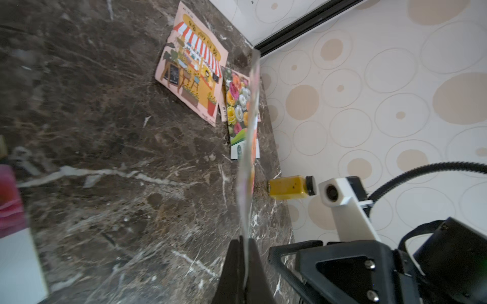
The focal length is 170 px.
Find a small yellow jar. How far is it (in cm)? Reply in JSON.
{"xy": [288, 187], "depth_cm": 39.9}
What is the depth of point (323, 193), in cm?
22.7
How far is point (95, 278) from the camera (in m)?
0.13
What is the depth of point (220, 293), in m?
0.06
